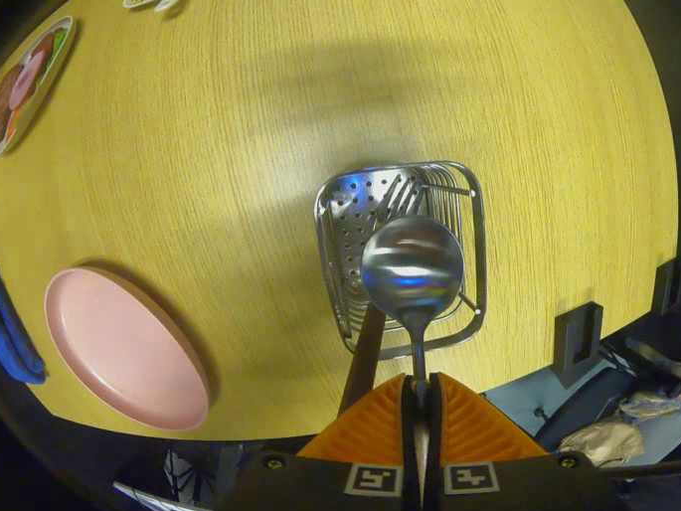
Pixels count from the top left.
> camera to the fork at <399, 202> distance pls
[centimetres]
20.8 centimetres.
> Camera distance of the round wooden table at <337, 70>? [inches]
8.0 inches.
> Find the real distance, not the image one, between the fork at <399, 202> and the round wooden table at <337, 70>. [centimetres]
12.7 centimetres.
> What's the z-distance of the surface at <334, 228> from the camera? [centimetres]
21.2 centimetres.
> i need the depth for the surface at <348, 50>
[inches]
7.7 inches.
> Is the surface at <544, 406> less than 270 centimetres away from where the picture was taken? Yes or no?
Yes.
